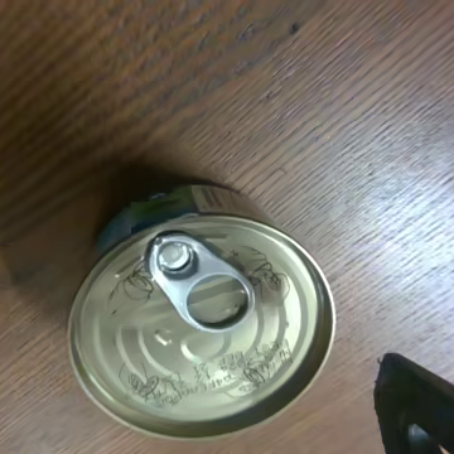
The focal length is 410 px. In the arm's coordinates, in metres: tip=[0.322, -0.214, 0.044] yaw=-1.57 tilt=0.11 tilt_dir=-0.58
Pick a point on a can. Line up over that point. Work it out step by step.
Can: at (201, 323)
Going straight down, the gripper lands at: (163, 320)
Error right in the image: about 0.010 m
Error up in the image: about -0.001 m
Image right, in the arm's axes = (cos(yaw), sin(yaw)) = (cos(-1.57), sin(-1.57)) = (0.001, -1.000)
Image up, in the arm's axes = (-sin(yaw), cos(yaw)) = (1.000, 0.001)
Move = error right * image right + error up * image up = 0.010 * (0.001, -1.000) + (-0.001) * (1.000, 0.001) = (-0.001, -0.010) m
Goal = tip + move = (0.322, -0.214) + (-0.001, -0.010) = (0.321, -0.224) m
Distance to move = sqrt((-0.001)^2 + (-0.010)^2) = 0.010 m
Lined up before the move (within 0.02 m)? 0.010 < 0.02, so yes
